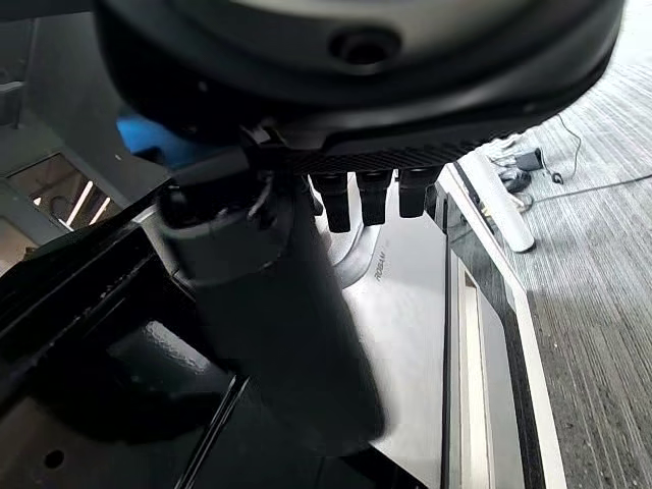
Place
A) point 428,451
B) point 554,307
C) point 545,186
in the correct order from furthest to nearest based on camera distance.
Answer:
point 545,186
point 554,307
point 428,451

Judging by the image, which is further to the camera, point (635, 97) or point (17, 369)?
point (635, 97)

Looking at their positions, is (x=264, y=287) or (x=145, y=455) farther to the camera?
(x=145, y=455)

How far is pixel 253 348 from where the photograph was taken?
7.2cm

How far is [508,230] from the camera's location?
0.769m

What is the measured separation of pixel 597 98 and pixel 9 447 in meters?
1.597

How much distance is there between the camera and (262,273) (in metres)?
0.065

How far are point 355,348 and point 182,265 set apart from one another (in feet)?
0.162

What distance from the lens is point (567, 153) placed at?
0.992 metres

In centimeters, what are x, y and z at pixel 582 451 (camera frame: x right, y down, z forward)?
(39.7, 30.0, 47.0)

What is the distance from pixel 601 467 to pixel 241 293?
642mm

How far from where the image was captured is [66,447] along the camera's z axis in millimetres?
114

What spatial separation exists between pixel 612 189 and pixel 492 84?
1020 millimetres

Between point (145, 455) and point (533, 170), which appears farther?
point (533, 170)

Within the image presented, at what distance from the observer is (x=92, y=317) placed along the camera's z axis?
0.136 m

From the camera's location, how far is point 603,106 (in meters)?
1.035

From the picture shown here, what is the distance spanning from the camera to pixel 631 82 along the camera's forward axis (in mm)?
1017

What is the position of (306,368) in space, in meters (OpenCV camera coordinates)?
(-0.005, 0.028, 0.079)

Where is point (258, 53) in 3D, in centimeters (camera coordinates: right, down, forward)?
(-0.9, -2.9, 4.4)

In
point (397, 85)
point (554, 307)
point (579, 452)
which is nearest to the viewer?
point (397, 85)

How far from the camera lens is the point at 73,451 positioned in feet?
0.377

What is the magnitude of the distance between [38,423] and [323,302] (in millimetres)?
122

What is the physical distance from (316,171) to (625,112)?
4.400ft
